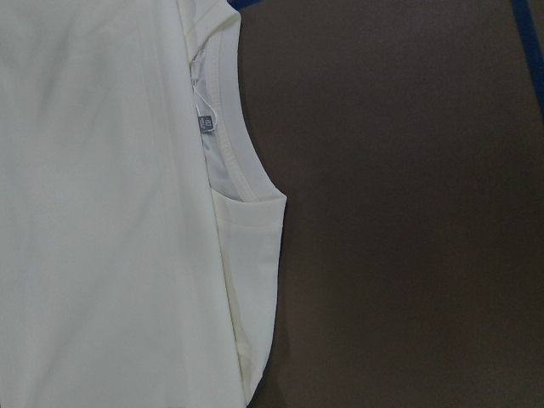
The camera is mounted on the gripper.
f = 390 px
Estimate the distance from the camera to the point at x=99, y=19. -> approximately 381 mm
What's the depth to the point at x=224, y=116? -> approximately 333 mm
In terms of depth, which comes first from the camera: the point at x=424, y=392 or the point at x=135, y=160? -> the point at x=424, y=392
